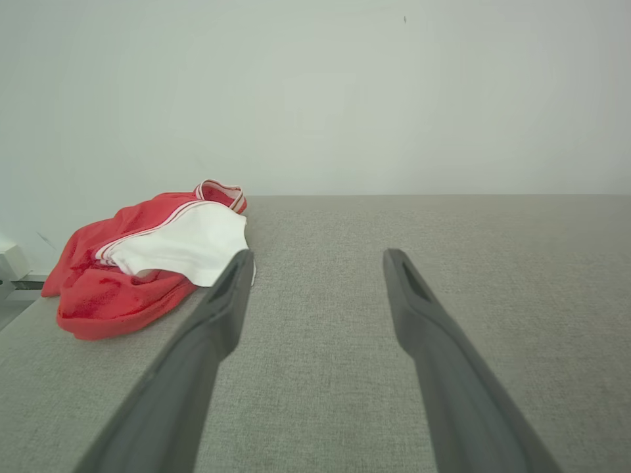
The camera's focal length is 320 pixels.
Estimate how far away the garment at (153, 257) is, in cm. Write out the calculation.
True size ~ 16.7 cm
Edge pixels: (59, 301), (243, 216)
Apparent size = sqrt((243 - 59)**2 + (301 - 216)**2) = 203 px
Distance from the camera = focal length * true size / apparent size = 320 * 16.7 / 203 = 26.3 cm
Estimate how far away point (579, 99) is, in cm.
53.3
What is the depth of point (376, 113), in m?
0.572
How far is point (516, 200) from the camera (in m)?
0.436
